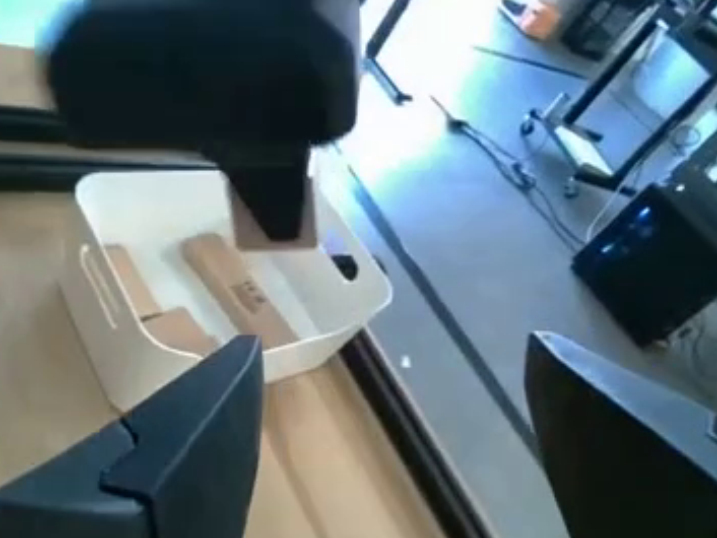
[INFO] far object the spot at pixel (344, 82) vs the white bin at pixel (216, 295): The white bin at pixel (216, 295).
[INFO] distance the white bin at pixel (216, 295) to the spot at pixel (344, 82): 373 mm.
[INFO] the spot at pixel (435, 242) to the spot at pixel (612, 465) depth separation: 2622 mm.
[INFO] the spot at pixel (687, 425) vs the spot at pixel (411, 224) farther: The spot at pixel (411, 224).
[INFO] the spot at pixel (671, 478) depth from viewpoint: 69 mm.
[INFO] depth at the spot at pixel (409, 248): 2562 mm.
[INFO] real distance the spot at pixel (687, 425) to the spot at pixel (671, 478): 8 mm.
